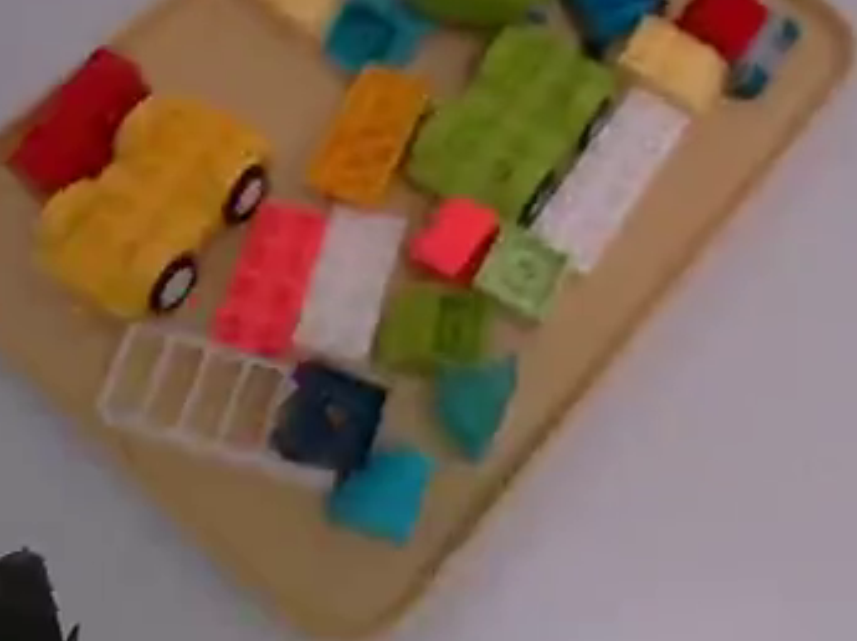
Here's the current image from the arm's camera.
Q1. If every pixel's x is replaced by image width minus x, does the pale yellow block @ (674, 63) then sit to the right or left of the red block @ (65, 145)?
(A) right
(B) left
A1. B

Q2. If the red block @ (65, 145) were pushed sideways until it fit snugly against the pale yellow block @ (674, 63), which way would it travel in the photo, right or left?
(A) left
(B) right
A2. B

